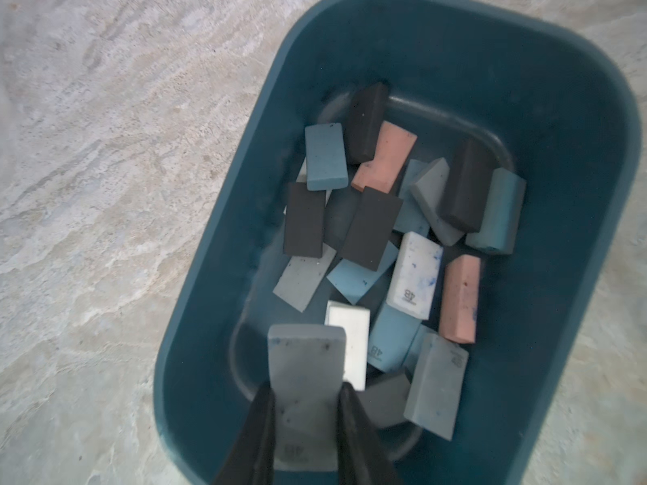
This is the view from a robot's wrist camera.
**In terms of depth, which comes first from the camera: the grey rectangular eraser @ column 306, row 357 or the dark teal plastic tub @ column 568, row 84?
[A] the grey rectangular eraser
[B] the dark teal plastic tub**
A

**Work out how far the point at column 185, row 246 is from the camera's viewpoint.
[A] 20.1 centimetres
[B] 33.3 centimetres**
A

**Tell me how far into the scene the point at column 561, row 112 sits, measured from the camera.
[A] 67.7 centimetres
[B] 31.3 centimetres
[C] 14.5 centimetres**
C

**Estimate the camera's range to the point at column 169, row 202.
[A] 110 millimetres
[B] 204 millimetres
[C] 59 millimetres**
B

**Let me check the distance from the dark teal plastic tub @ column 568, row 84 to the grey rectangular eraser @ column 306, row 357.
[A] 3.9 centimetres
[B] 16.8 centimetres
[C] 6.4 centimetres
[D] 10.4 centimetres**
B

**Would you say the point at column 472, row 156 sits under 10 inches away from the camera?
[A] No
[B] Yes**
B

